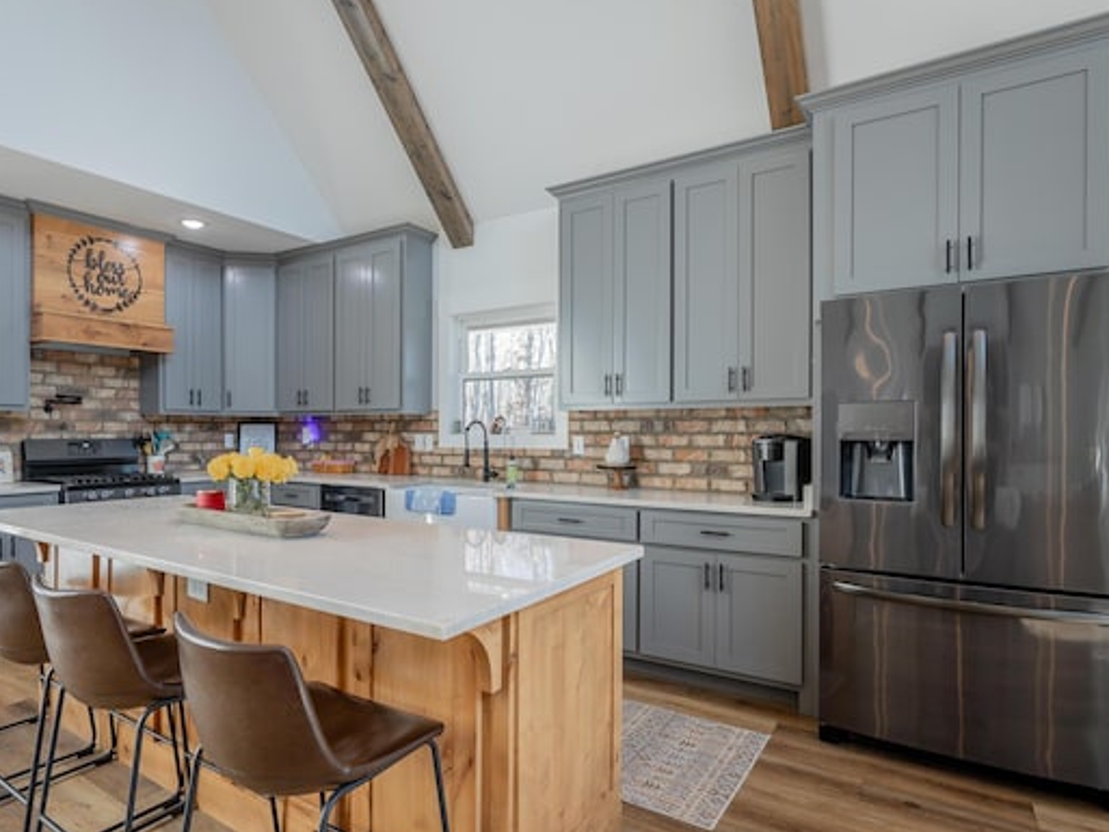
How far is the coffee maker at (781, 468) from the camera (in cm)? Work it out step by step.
Edges: (781, 433), (781, 501)
Actual span ≈ 33.2 cm
Span in pixels = 501 - 433 = 68 px
Focal length ≈ 710 px
Depth = focal length · actual span / span in pixels = 710 · 33.2 / 68 = 346.6 cm
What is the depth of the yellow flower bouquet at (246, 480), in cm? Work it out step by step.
Edges: (206, 472), (298, 472)
Actual span ≈ 31.4 cm
Span in pixels = 298 - 206 = 92 px
Depth = focal length · actual span / span in pixels = 710 · 31.4 / 92 = 242.3 cm
